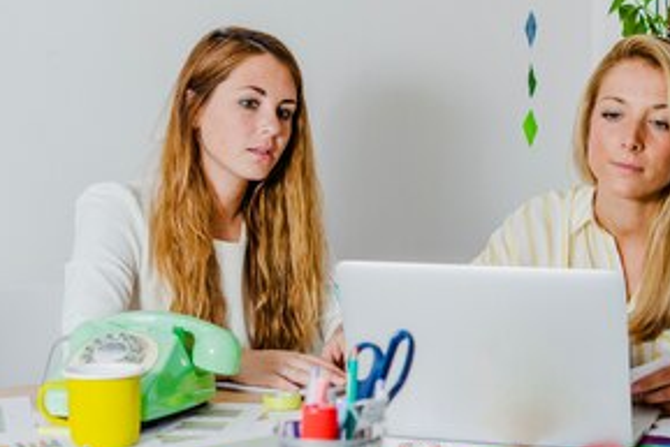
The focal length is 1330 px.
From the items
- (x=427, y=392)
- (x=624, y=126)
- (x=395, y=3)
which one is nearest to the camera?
(x=427, y=392)

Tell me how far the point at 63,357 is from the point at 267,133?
709mm

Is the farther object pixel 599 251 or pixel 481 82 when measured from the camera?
pixel 481 82

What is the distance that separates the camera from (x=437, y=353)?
1436 mm

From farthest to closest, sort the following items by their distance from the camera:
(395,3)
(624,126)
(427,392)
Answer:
(395,3) > (624,126) > (427,392)

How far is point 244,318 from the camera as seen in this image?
2283 mm

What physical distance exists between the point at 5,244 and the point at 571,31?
1.51 meters

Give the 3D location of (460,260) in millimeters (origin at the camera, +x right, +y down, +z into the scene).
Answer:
(302, 89, 3187)

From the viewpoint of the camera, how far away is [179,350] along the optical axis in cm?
161

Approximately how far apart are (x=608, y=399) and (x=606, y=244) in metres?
0.76

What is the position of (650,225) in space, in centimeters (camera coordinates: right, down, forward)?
(51, 0, 211)

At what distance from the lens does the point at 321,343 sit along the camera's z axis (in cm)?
231

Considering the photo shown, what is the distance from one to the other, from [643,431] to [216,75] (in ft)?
3.65

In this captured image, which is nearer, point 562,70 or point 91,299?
point 91,299

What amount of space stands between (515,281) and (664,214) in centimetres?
76

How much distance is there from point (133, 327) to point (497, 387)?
49cm

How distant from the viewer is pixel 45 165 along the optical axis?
263 cm

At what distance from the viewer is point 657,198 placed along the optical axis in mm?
2123

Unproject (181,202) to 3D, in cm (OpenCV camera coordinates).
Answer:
(-26, -3, 226)

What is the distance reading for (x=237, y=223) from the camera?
7.76ft

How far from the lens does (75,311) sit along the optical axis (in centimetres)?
209

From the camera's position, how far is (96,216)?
2.22m

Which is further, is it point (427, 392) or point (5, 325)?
point (5, 325)
